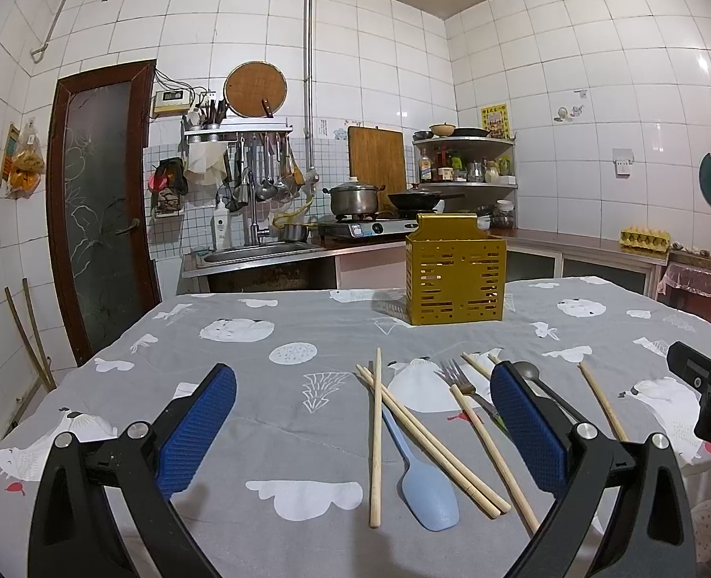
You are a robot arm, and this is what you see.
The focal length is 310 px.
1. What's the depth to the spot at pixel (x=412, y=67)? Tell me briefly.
Looks like 1.913 m.
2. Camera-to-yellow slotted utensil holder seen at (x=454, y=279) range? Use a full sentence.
The yellow slotted utensil holder seen at (x=454, y=279) sits about 0.449 m away.
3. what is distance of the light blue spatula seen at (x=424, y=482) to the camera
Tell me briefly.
That's 0.173 m.
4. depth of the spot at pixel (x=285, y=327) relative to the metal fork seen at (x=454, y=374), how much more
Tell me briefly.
Roughly 0.153 m.
